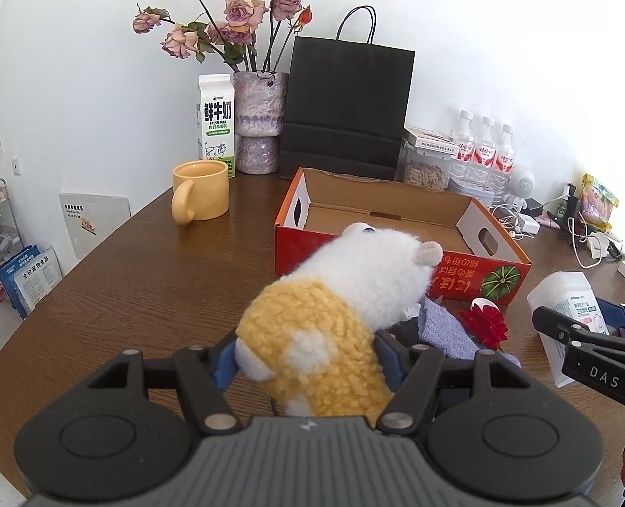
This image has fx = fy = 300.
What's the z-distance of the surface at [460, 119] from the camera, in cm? 61.4 cm
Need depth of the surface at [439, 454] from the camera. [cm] 4.5 cm
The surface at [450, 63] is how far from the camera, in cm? 56.2 cm
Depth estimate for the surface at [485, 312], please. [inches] 10.7 in
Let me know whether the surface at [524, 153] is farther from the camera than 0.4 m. yes
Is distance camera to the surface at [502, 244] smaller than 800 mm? yes
